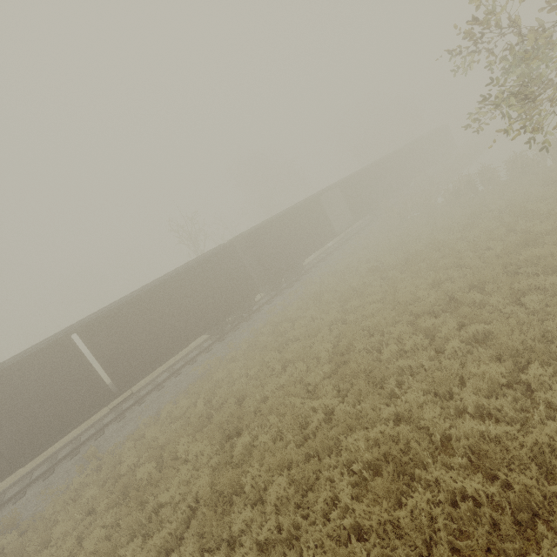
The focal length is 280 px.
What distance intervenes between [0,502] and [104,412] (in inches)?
204

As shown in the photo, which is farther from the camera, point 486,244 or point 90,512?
point 486,244

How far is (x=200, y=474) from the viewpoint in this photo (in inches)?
309

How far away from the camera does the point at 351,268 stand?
17938mm

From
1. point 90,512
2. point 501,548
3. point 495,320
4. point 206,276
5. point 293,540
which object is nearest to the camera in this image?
point 501,548

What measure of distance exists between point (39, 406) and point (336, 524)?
41.2 feet

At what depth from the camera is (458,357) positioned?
23.9 ft

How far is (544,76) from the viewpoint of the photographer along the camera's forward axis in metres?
6.36

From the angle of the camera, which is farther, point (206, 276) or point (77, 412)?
point (206, 276)

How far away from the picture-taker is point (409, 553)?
4211mm

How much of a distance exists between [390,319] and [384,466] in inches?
211

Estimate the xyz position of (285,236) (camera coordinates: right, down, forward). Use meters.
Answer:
(0.53, -3.00, 19.77)

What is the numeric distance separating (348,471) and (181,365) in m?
11.9

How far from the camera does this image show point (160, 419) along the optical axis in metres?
11.7

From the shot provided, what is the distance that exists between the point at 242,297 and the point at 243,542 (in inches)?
496

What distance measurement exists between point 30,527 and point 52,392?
439cm

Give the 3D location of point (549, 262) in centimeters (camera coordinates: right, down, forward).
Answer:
(806, -48, 828)

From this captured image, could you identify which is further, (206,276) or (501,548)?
(206,276)

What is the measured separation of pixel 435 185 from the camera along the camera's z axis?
85.4ft

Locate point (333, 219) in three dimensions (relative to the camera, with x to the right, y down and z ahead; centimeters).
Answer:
(551, -585, 2775)

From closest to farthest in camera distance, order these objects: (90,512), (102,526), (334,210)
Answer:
(102,526)
(90,512)
(334,210)

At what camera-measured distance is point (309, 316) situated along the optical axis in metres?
14.3
